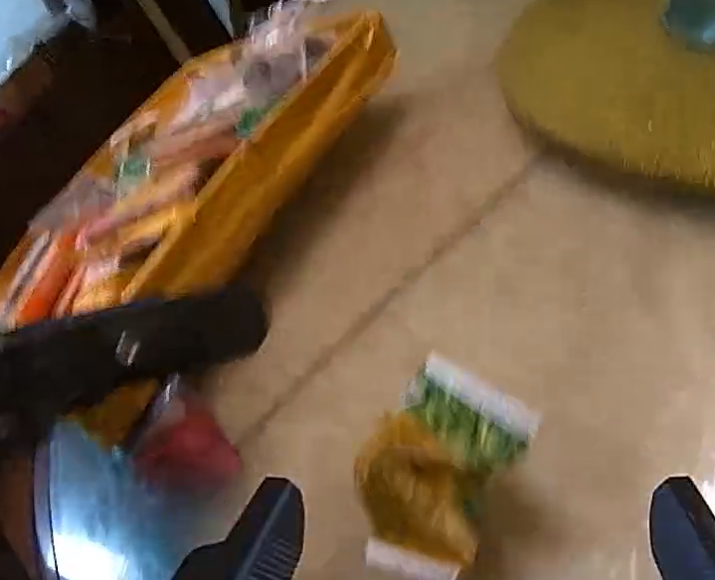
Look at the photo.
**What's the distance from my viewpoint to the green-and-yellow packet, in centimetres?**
The range from the camera to the green-and-yellow packet is 15.1 centimetres.

